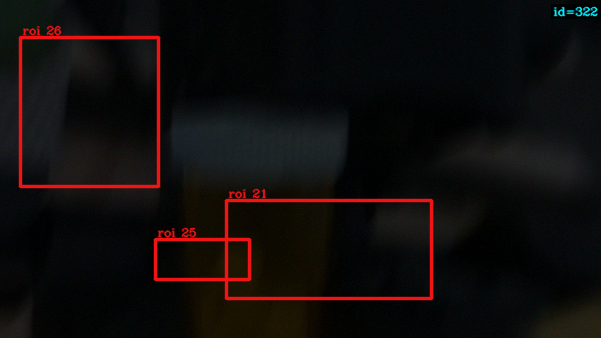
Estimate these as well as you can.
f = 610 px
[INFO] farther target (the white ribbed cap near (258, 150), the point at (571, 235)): The point at (571, 235)
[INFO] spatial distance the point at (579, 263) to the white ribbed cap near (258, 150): 11.0 cm
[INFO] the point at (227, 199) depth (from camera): 8.7 cm
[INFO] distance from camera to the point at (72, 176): 51.5 cm
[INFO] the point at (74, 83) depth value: 59.0 cm
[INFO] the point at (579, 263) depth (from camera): 16.3 cm
